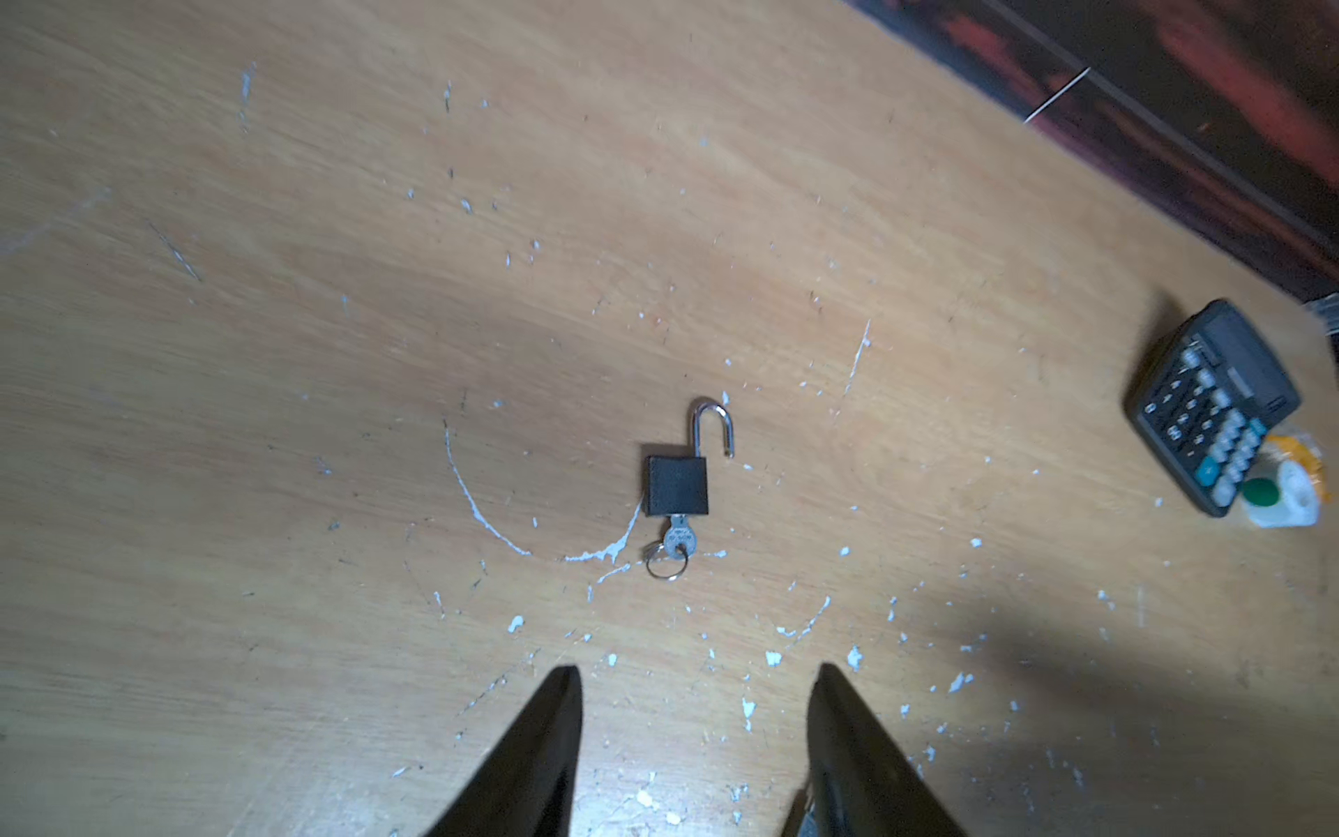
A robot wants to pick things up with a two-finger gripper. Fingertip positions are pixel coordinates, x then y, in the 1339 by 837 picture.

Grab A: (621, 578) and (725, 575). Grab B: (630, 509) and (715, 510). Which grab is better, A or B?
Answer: B

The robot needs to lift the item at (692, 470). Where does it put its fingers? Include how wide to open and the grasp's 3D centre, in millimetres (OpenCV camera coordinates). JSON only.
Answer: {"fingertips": [[622, 507], [722, 508]], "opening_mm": 53, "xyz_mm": [-9, 39, 240]}

